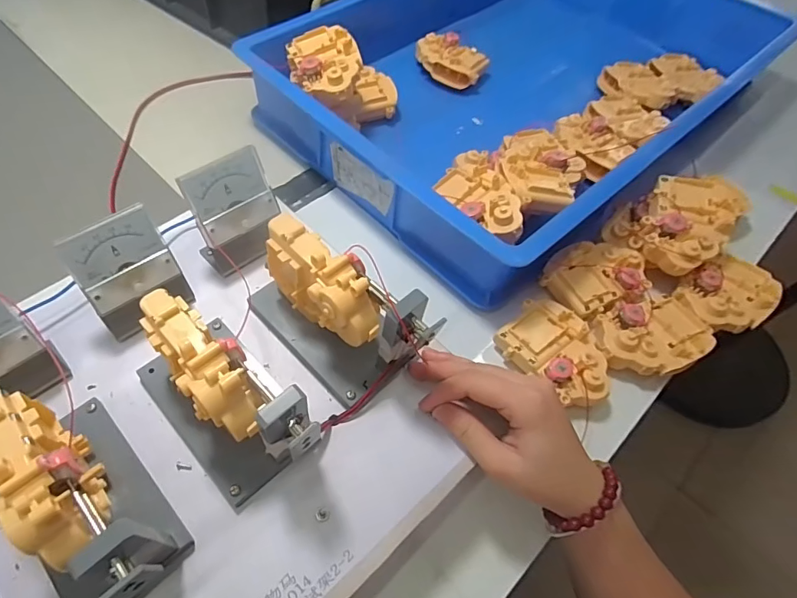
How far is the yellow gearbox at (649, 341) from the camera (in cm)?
40.8
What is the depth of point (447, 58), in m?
0.603
